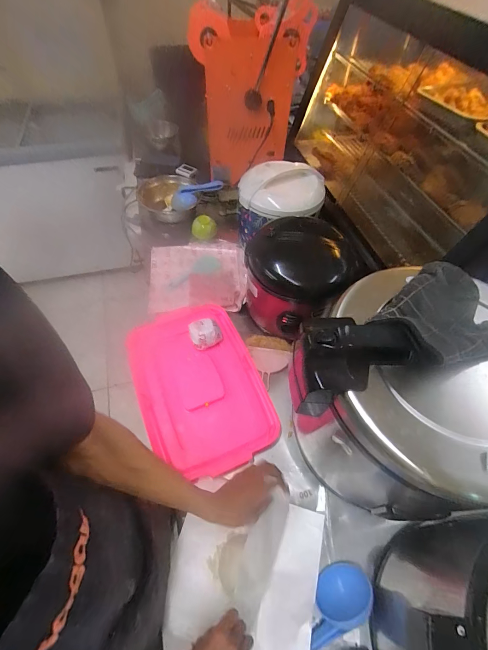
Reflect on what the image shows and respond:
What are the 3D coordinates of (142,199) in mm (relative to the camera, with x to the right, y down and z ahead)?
(-372, -462, 1137)

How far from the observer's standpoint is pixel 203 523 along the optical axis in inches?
24.22

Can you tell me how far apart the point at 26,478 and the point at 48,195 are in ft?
5.62

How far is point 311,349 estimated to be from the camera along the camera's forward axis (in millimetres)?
417

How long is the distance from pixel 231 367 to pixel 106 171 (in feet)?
3.83

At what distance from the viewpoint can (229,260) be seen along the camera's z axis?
3.352ft

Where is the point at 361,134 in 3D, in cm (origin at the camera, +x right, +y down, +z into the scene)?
(38.0, -61.5, 100.3)

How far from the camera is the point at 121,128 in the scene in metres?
1.51

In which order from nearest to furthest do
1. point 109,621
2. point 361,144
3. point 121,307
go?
point 109,621 < point 121,307 < point 361,144

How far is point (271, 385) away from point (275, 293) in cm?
24.5

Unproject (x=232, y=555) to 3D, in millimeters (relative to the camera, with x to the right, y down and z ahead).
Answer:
(-22, 434, 585)

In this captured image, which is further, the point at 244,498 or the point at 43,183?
the point at 43,183

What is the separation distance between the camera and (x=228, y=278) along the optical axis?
814mm

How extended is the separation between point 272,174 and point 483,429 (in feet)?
2.53

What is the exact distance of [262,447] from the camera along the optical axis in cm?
70.2

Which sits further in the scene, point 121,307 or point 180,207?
point 180,207

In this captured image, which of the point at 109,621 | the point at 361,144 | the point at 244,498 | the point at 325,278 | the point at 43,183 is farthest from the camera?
the point at 43,183

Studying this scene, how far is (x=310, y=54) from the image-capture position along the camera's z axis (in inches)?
58.24

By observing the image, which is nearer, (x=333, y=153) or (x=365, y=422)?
(x=365, y=422)

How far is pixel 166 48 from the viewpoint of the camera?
1.29 m

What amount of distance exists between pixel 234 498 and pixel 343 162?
111.6cm

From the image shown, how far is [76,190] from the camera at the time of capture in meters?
1.52

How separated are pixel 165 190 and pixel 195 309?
2.003 feet
